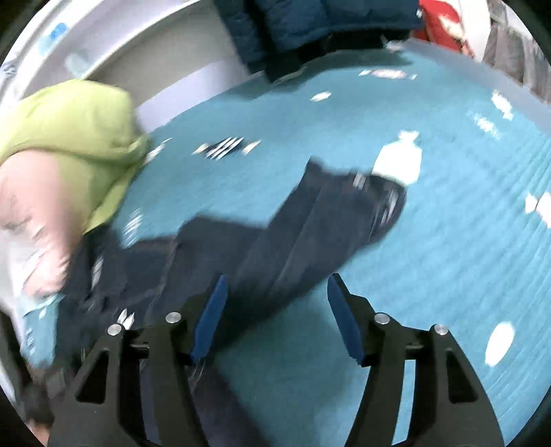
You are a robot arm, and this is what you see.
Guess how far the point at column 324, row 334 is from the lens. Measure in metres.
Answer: I'd estimate 0.164 metres.
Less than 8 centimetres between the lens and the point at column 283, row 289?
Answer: no
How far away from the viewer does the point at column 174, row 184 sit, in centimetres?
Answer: I'd say 38.7 centimetres.
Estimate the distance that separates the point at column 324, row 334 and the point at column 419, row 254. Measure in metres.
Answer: Close to 0.120 metres.
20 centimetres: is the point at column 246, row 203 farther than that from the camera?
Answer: yes
